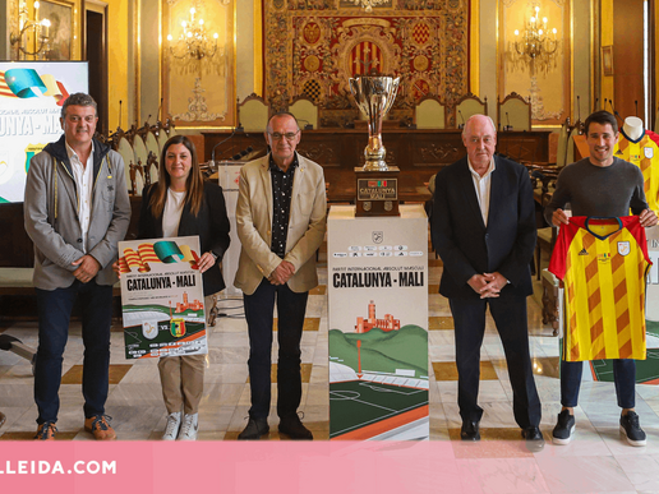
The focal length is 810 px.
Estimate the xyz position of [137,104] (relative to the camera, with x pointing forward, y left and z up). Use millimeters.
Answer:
(13275, 3092, 2305)

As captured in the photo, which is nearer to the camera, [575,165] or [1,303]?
[575,165]

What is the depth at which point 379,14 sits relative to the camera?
520 inches

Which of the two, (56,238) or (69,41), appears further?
(69,41)

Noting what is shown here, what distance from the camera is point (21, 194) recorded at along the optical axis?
4.57 meters

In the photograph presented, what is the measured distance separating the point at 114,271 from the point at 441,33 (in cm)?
1068

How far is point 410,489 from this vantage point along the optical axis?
2970 millimetres

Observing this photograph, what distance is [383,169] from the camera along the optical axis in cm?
352

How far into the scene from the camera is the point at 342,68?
13363 mm

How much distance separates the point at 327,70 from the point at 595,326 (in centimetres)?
1050

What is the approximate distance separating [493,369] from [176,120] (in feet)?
32.8

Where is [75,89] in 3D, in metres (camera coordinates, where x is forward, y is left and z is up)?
(4.65, 1.42, 0.88)

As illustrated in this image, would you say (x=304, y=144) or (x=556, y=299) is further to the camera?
(x=304, y=144)

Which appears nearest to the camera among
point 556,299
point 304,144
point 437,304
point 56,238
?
point 56,238

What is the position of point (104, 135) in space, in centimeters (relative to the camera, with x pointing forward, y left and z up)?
(1046, 285, 141)

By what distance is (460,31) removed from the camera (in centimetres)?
1317

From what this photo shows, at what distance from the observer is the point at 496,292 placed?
3259 millimetres

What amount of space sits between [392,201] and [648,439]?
1489 mm

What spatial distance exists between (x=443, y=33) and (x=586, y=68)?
94.3 inches

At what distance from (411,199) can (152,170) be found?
7.86 ft

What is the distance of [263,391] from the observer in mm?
3521

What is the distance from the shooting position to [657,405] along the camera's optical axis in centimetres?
382

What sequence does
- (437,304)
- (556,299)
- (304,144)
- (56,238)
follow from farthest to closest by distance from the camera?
(304,144) → (437,304) → (556,299) → (56,238)
